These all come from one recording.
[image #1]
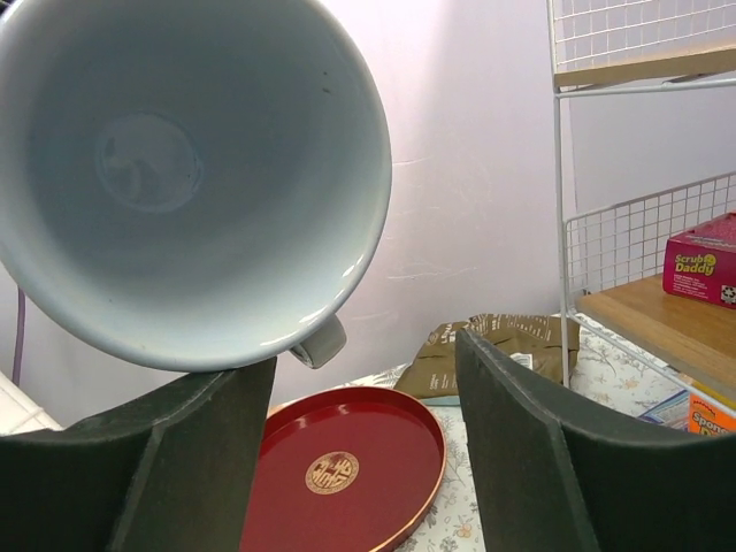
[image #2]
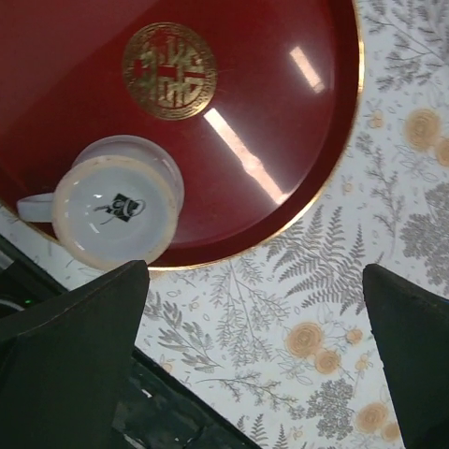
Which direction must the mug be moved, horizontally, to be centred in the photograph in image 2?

Right.

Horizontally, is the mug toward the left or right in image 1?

Left.

